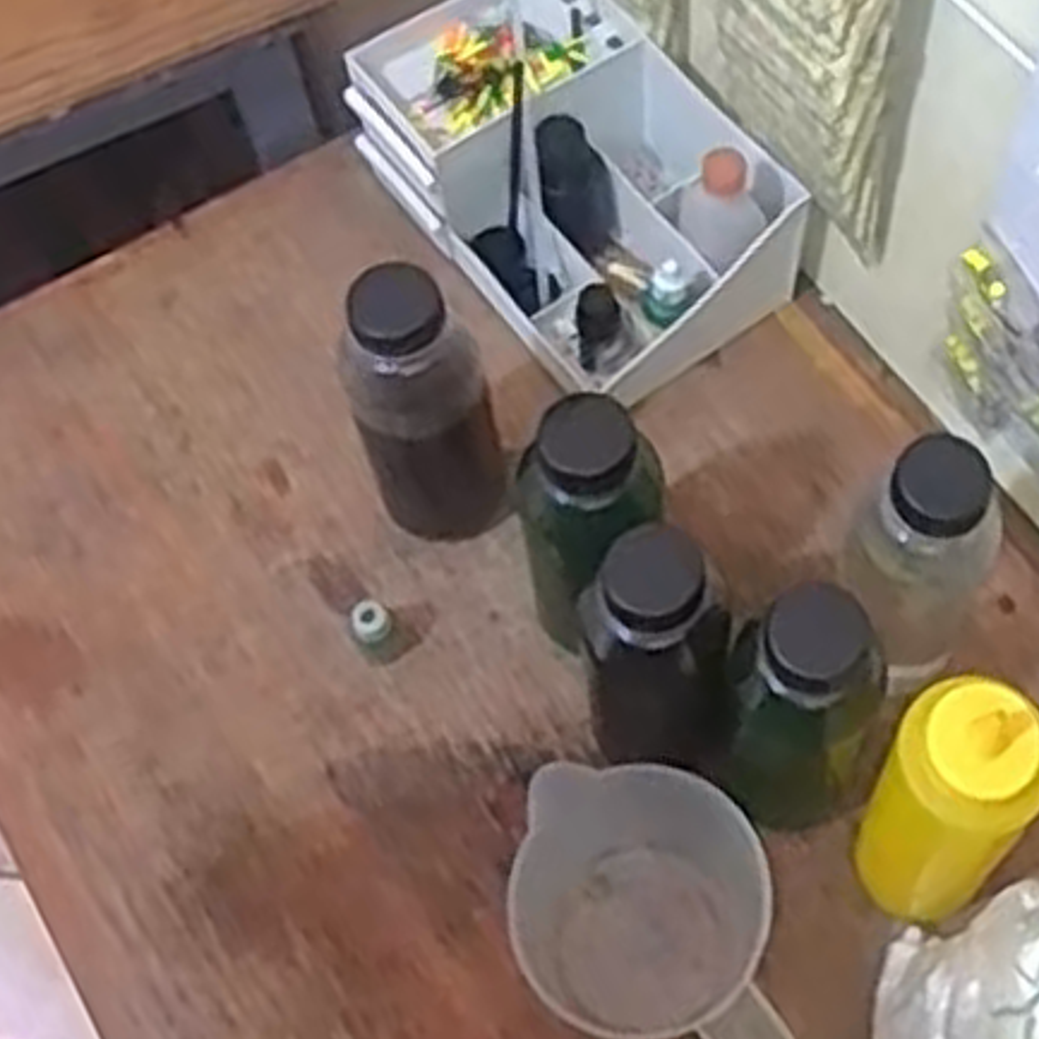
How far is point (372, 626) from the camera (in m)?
0.729
